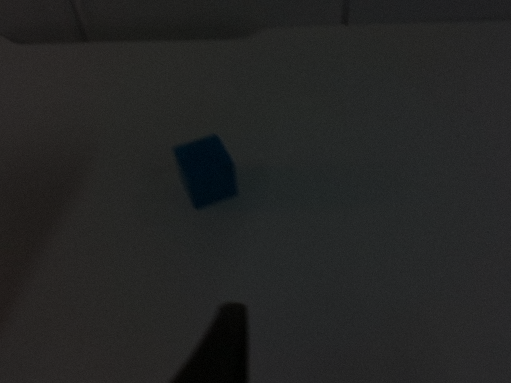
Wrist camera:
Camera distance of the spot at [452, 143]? 55.4 cm.
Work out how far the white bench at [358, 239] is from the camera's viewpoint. 47.2 cm.
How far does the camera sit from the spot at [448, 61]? 65.6 cm.
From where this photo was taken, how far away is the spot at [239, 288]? 44.4 cm.
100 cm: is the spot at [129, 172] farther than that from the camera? No.
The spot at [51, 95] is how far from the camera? 65.3 cm.
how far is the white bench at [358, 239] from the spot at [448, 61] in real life 33.1 cm.
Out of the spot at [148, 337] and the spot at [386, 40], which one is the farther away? The spot at [386, 40].
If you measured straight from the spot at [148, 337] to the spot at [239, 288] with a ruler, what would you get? 8.9 cm.
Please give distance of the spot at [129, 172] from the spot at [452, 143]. 36.6 cm.
